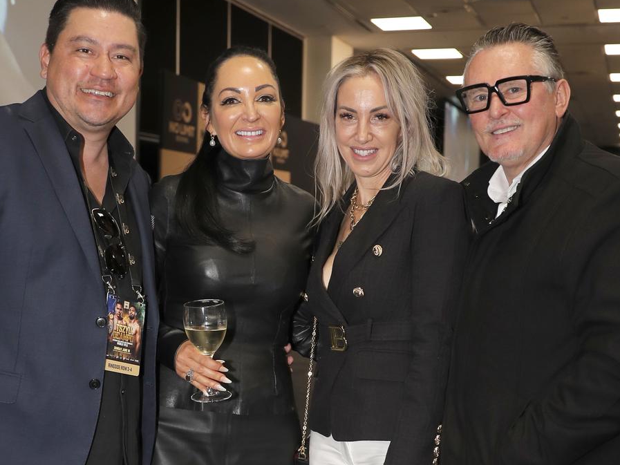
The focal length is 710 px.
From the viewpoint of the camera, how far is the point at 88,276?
1843 millimetres

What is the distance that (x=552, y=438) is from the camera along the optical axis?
1.56 m

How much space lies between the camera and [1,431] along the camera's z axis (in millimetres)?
1741

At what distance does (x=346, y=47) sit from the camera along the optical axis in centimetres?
1190

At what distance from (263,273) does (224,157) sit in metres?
0.44

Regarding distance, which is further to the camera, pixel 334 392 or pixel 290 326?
pixel 290 326

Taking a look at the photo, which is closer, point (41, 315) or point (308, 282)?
point (41, 315)

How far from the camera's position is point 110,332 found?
1922 mm

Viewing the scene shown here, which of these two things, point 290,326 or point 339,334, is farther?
point 290,326

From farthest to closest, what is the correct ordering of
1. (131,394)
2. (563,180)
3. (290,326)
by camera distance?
(290,326) > (131,394) > (563,180)

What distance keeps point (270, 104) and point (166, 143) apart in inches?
178

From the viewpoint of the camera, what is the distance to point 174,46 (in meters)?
8.04

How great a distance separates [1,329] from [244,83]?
113 cm

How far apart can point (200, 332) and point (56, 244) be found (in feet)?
1.54

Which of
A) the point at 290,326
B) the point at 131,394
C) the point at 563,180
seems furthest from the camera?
the point at 290,326

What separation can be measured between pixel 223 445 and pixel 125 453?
14.4 inches

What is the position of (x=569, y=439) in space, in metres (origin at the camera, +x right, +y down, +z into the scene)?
(0.56, 0.45, 1.55)

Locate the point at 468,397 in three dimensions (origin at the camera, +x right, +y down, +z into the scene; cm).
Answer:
(39, 41, 178)

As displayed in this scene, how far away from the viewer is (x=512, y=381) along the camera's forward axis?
168cm

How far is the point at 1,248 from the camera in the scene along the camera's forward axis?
1755mm

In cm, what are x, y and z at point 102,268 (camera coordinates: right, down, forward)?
(-57, 10, 193)

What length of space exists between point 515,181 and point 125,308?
1120 mm

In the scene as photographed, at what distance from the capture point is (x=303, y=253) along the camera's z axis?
2472 mm
